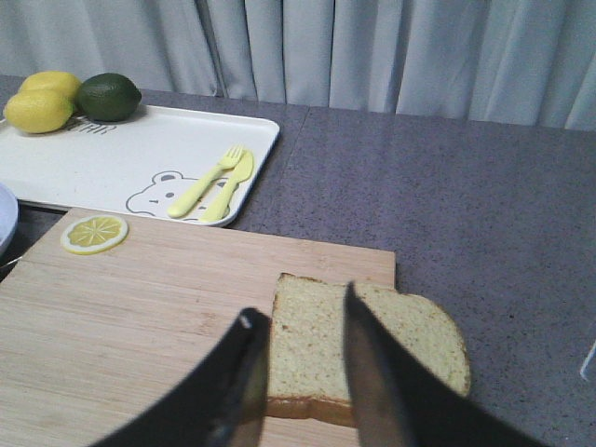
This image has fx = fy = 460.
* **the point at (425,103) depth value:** 28 in
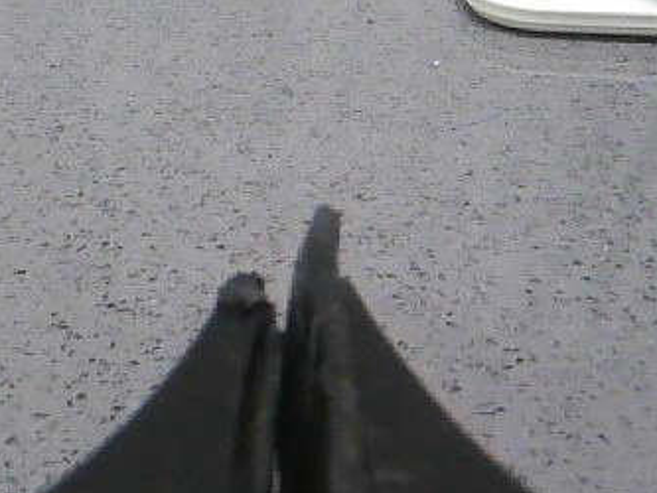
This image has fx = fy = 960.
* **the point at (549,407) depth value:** 9 in
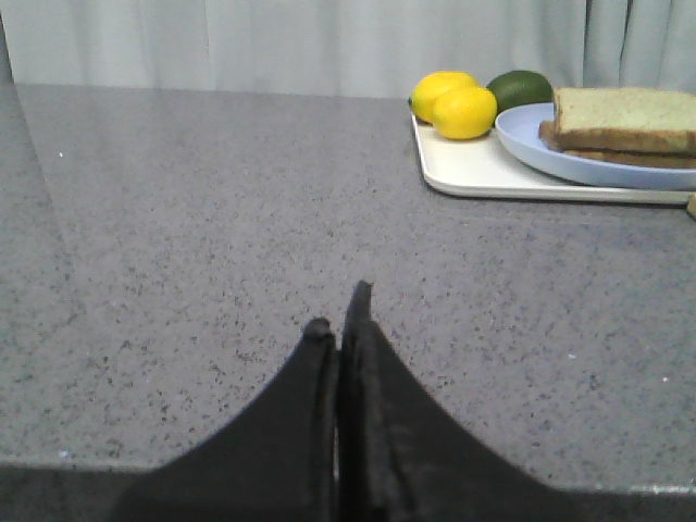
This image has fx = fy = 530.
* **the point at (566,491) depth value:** 8 in
